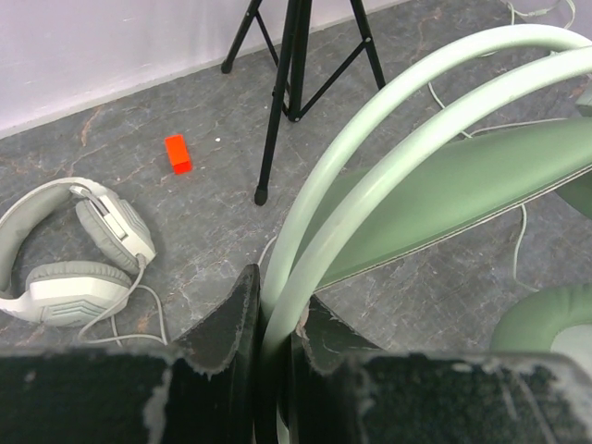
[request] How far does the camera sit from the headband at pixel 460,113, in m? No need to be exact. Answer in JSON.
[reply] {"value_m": 0.09}
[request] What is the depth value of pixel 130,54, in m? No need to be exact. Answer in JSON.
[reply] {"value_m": 0.62}
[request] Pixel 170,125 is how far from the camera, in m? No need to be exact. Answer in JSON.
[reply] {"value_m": 0.62}
